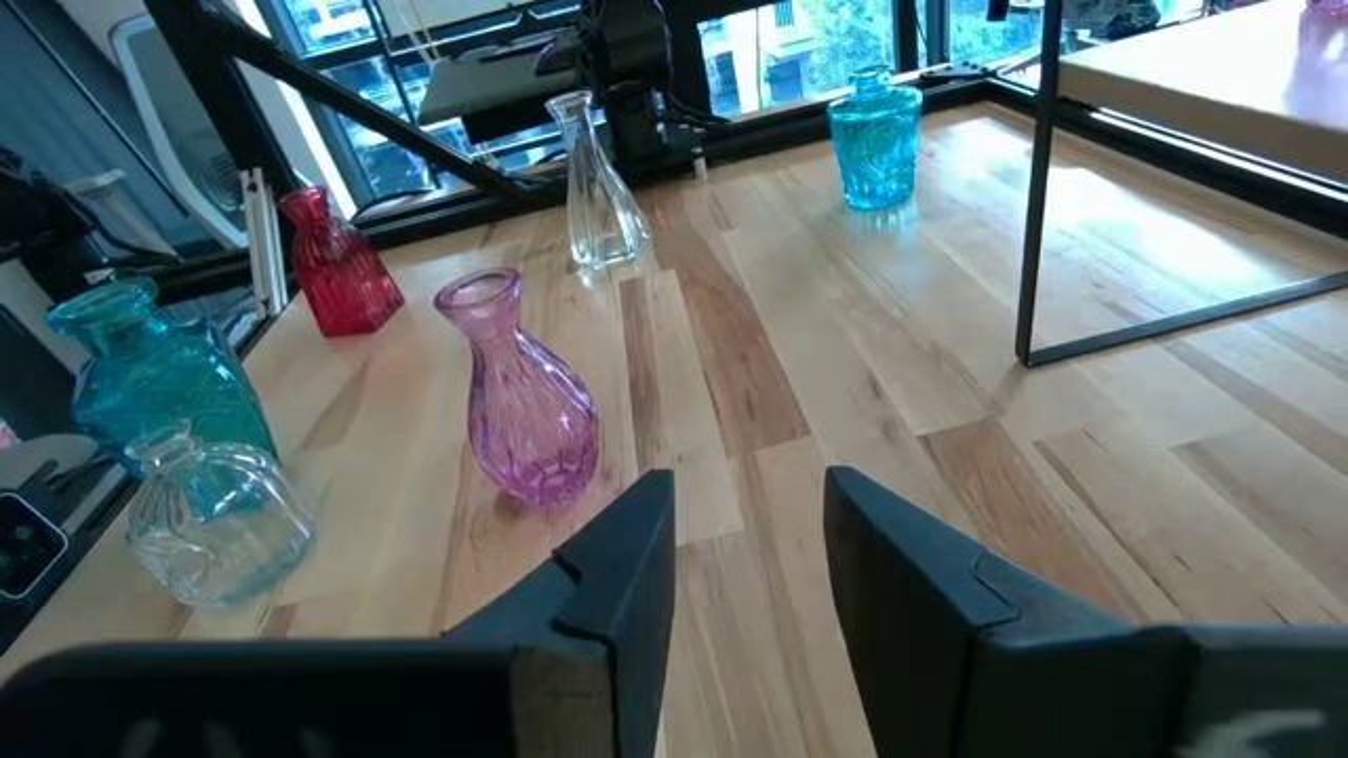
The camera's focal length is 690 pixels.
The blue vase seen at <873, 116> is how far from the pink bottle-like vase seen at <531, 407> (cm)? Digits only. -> 35.2
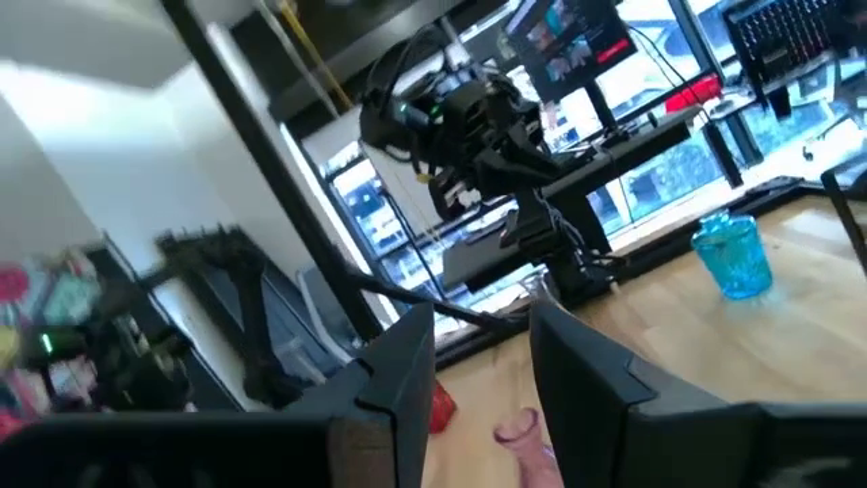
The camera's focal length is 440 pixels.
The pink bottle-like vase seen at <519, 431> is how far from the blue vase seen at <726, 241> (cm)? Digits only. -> 35.5
